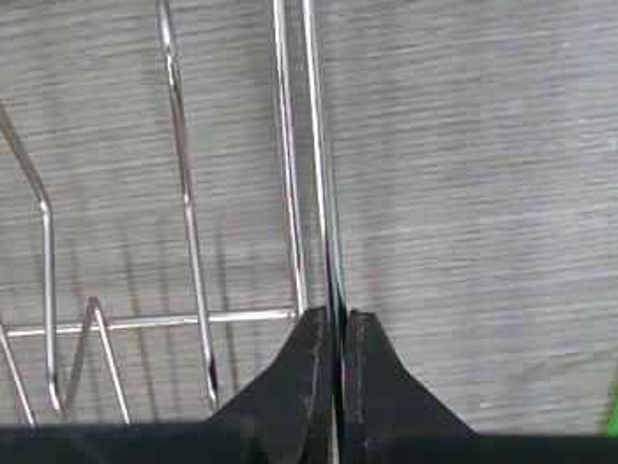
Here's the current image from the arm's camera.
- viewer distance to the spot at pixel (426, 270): 214 mm.
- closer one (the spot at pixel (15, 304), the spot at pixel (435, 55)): The spot at pixel (435, 55).
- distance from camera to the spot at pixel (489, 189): 203 mm.
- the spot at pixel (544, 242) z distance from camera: 207 mm.
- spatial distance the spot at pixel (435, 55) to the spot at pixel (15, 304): 156 mm.
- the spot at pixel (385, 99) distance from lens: 197 mm.
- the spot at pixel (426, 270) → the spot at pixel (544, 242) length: 37 mm.
